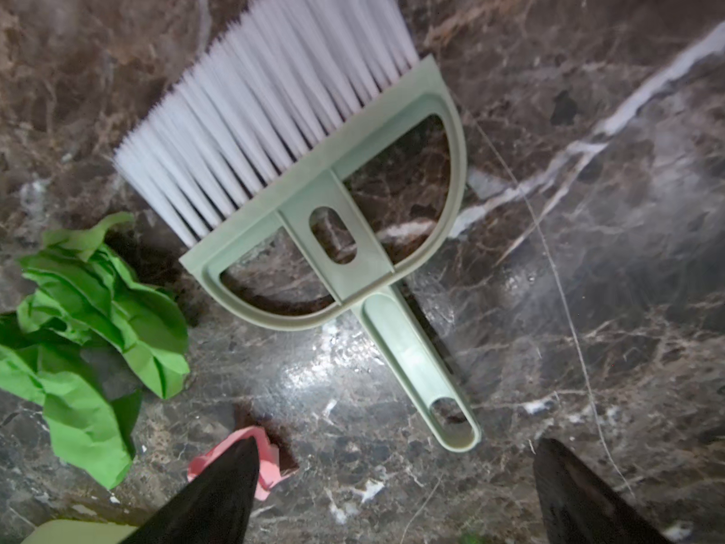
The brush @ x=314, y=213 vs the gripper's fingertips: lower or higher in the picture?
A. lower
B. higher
B.
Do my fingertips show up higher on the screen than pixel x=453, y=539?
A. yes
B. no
A.
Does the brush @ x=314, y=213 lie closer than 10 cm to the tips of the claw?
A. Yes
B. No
A.
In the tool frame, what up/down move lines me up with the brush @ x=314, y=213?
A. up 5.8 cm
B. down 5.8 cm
A.
